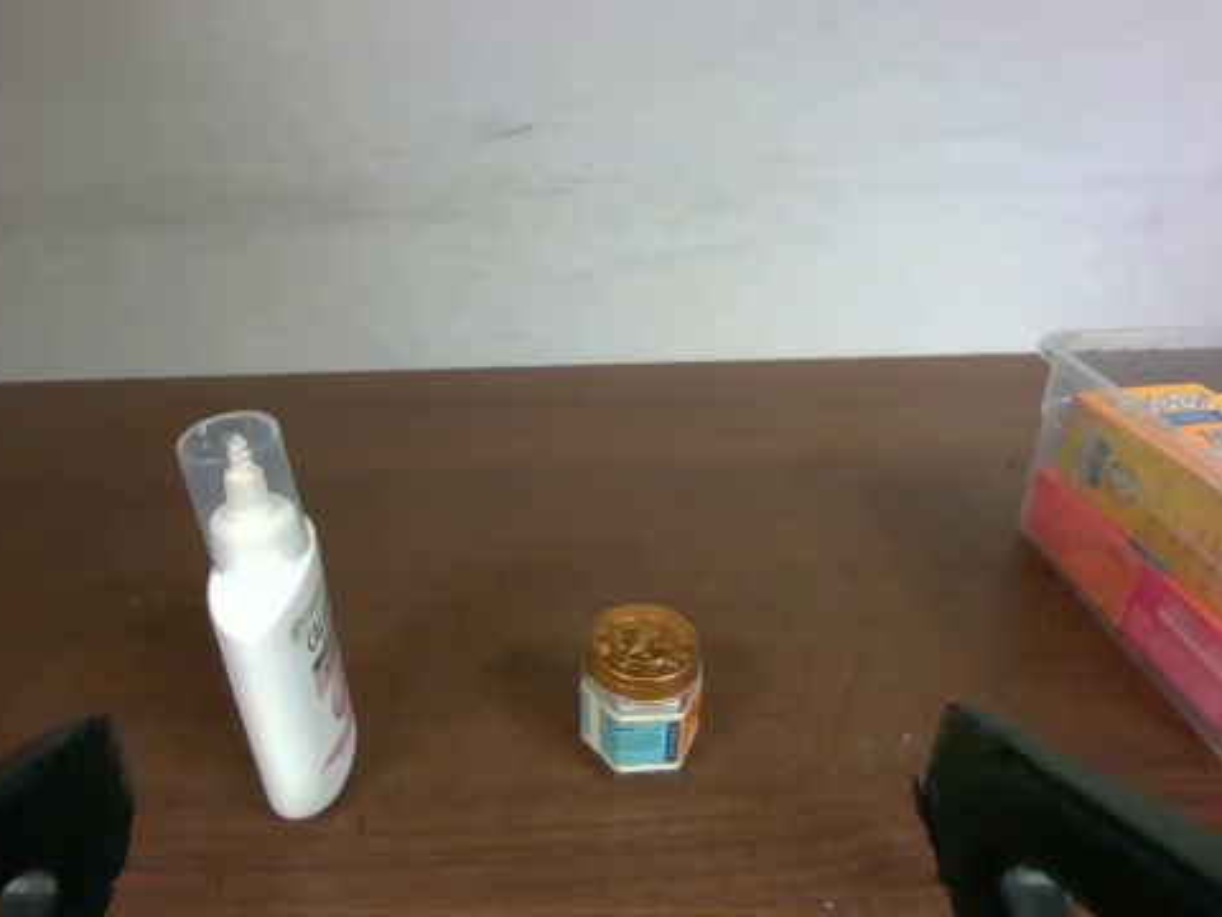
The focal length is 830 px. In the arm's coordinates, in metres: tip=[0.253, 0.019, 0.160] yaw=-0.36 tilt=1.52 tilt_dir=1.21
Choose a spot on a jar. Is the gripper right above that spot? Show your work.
Jar: at (642, 666)
Spot straight below the gripper: below the picture
Gap right in the picture ~ 0.033 m
Gap up in the picture ~ 0.145 m
Picture right, in the arm's axes = (cos(yaw), sin(yaw)) = (cos(-0.36), sin(-0.36)) = (0.936, -0.352)
Picture up, in the arm's axes = (-sin(yaw), cos(yaw)) = (0.352, 0.936)
Move = gap right * picture right + gap up * picture up = 0.033 * (0.936, -0.352) + 0.145 * (0.352, 0.936) = (0.082, 0.124) m
New position = tip + move = (0.253, 0.019) + (0.082, 0.124) = (0.335, 0.143) m
Length of the move = sqrt(0.082**2 + 0.124**2) = 0.149 m
Lined up (within 0.02 m)? 0.149 >= 0.02, so no
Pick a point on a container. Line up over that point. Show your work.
Container: at (1202, 561)
Spot straight below the gripper: below the picture
Gap right in the picture ~ 0.245 m
Gap up in the picture ~ 0.181 m
Picture right, in the arm's axes = (cos(yaw), sin(yaw)) = (cos(-0.36), sin(-0.36)) = (0.936, -0.352)
Picture up, in the arm's axes = (-sin(yaw), cos(yaw)) = (0.352, 0.936)
Move = gap right * picture right + gap up * picture up = 0.245 * (0.936, -0.352) + 0.181 * (0.352, 0.936) = (0.293, 0.083) m
New position = tip + move = (0.253, 0.019) + (0.293, 0.083) = (0.546, 0.102) m
Length of the move = sqrt(0.293**2 + 0.083**2) = 0.305 m
Lined up before the move (within 0.02 m)? 0.305 >= 0.02, so no
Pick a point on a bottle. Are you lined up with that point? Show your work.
Bottle: at (268, 594)
Spot straight below the gripper: below the picture
Gap right in the picture ~ -0.080 m
Gap up in the picture ~ 0.124 m
Picture right, in the arm's axes = (cos(yaw), sin(yaw)) = (cos(-0.36), sin(-0.36)) = (0.936, -0.352)
Picture up, in the arm's axes = (-sin(yaw), cos(yaw)) = (0.352, 0.936)
Move = gap right * picture right + gap up * picture up = -0.080 * (0.936, -0.352) + 0.124 * (0.352, 0.936) = (-0.031, 0.144) m
New position = tip + move = (0.253, 0.019) + (-0.031, 0.144) = (0.222, 0.163) m
Length of the move = sqrt((-0.031)**2 + 0.144**2) = 0.147 m
Lined up (within 0.02 m)? 0.147 >= 0.02, so no
